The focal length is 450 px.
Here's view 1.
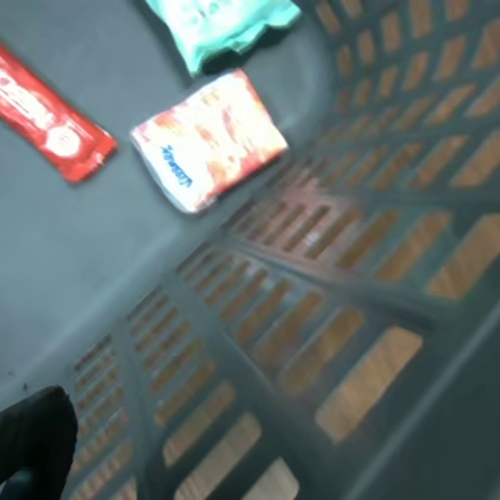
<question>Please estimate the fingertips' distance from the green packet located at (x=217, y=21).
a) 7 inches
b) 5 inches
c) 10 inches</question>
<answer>c) 10 inches</answer>
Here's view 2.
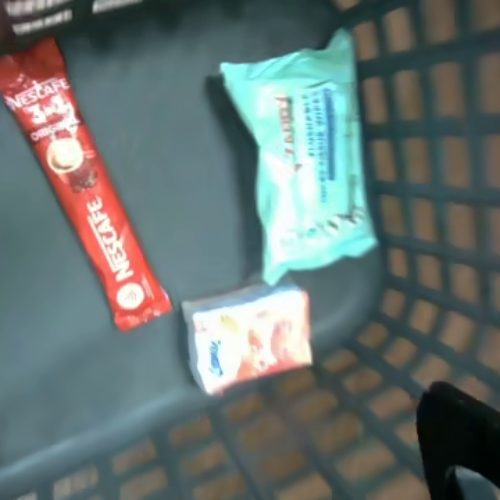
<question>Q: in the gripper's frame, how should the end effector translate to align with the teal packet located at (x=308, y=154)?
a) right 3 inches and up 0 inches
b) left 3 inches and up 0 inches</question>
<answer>a) right 3 inches and up 0 inches</answer>
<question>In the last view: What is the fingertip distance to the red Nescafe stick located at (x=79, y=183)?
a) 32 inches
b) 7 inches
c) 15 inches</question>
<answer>b) 7 inches</answer>
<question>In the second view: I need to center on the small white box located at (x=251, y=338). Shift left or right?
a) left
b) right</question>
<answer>b) right</answer>
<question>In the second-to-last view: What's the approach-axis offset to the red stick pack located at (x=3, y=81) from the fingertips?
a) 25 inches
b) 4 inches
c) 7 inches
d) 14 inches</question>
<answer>c) 7 inches</answer>
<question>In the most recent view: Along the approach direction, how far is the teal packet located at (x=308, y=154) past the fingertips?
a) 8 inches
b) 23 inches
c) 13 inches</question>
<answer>a) 8 inches</answer>
